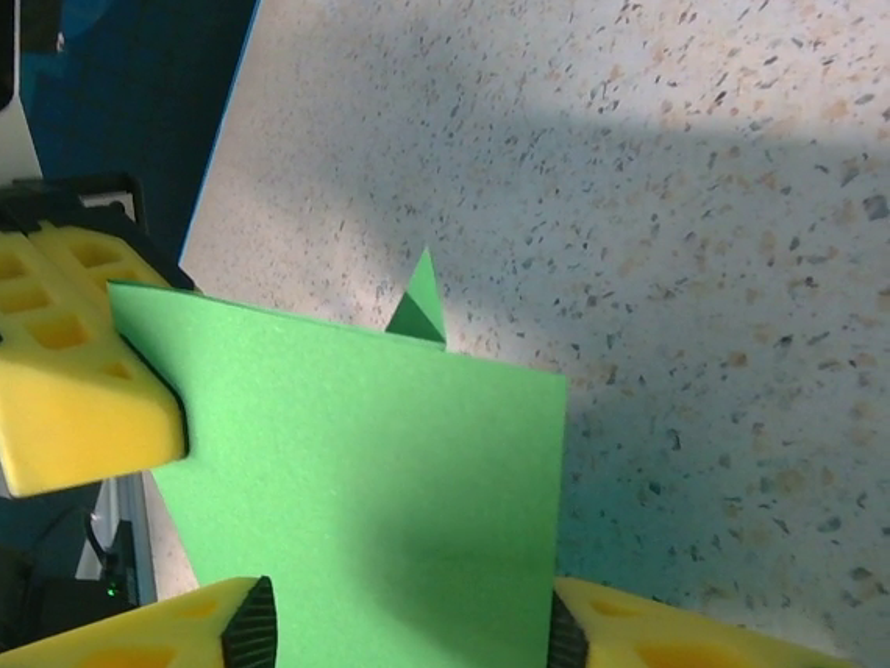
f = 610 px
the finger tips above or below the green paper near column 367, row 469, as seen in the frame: below
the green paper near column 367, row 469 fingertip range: 0.022 metres
